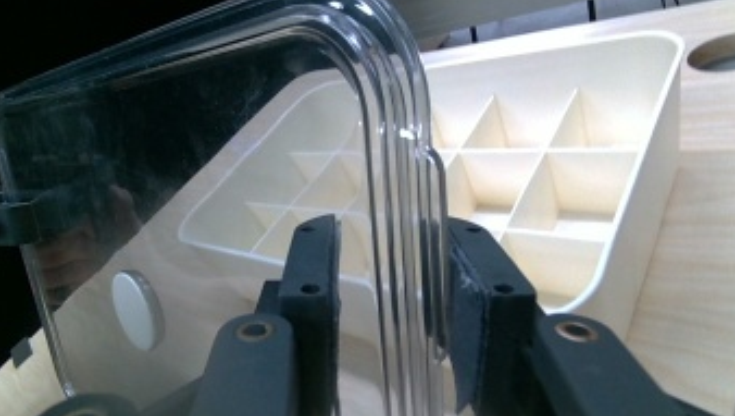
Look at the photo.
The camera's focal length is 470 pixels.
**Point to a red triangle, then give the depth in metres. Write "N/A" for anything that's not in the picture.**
N/A

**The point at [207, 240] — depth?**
0.205 m

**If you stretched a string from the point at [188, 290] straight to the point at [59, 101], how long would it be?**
0.123 m

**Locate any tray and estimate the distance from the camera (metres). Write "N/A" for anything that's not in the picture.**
[583, 96], 0.305 m

